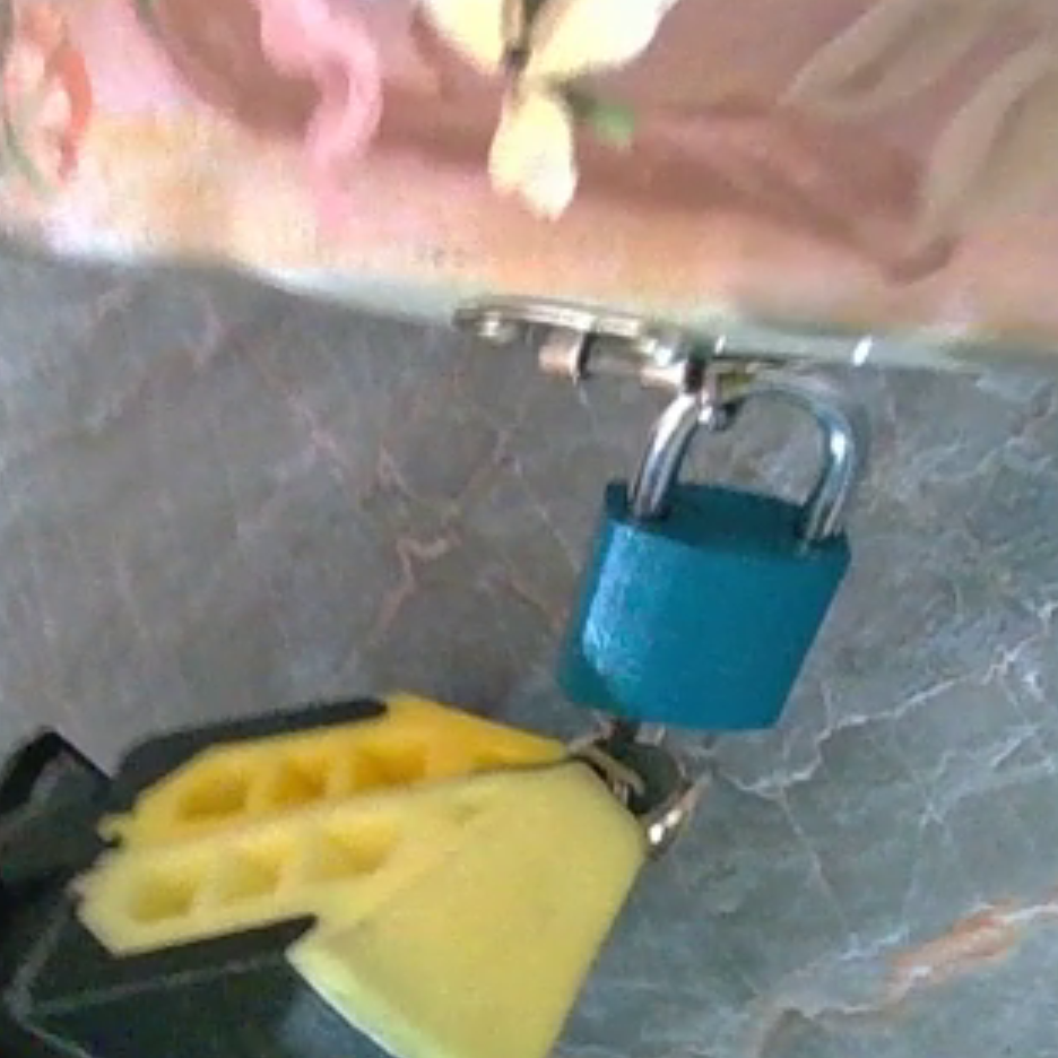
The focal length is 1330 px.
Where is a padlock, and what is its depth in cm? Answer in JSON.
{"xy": [713, 578], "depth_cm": 13.1}
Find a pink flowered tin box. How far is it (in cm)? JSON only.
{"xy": [937, 89], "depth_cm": 7.4}
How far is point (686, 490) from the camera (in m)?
0.14
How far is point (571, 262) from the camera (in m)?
0.09
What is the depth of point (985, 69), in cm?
7.2
